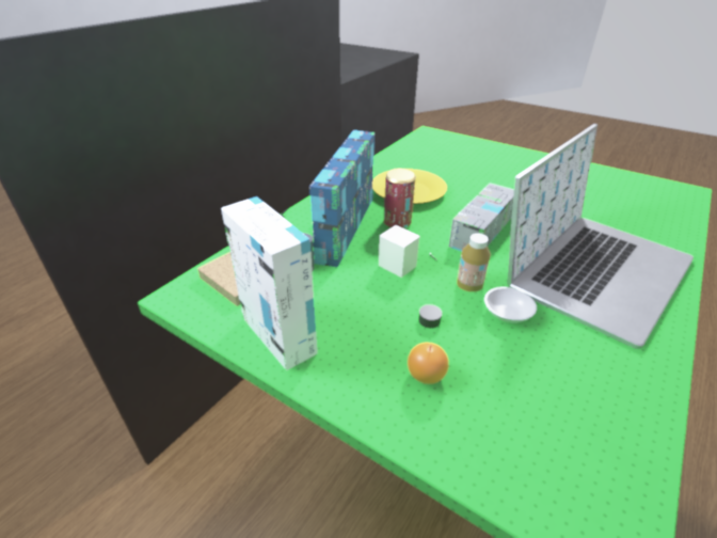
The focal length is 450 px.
is the surface at <306, 61> further away than 320 centimeters from cam
True or false?

False

Please compare the bottle located at <474, 264> and the box located at <273, 280> and say which is nearer to the camera.

box

How much is the distance from the bottle located at <474, 264> to the surface at <219, 24> in cm? Number only.

92.4

So how far away from us is the block located at <398, 251> in this picture in cm? Number only.

85.5

What's nearer the camera in this picture, the surface at <612, 200> or the surface at <561, 475>?

surface at <561, 475>

Of the surface at <595, 263> and the surface at <376, 178>, which has the smaller depth?

surface at <595, 263>

